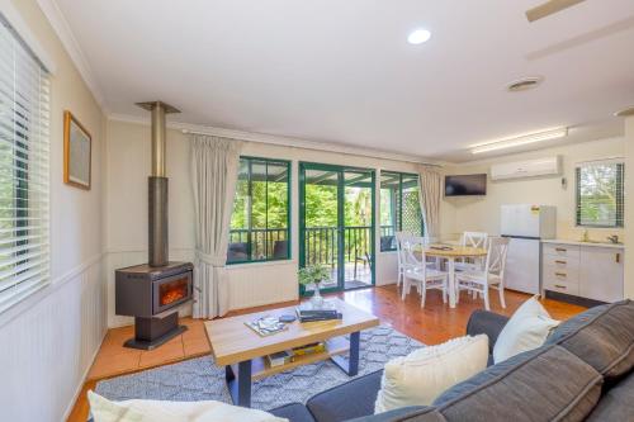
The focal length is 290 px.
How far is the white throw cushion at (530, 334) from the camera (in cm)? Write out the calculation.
Endpoints: (543, 305), (494, 363)
Physical span ~ 32.9 cm
Apparent span = sqrt((543 - 494)**2 + (363 - 305)**2) = 76 px
Distance from the camera = focal length * physical span / apparent span = 290 * 32.9 / 76 = 125.5 cm
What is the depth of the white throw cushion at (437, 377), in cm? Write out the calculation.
Endpoints: (378, 389), (488, 358)
Physical span ~ 34.9 cm
Apparent span = sqrt((488 - 378)**2 + (389 - 358)**2) = 114 px
Distance from the camera = focal length * physical span / apparent span = 290 * 34.9 / 114 = 88.8 cm
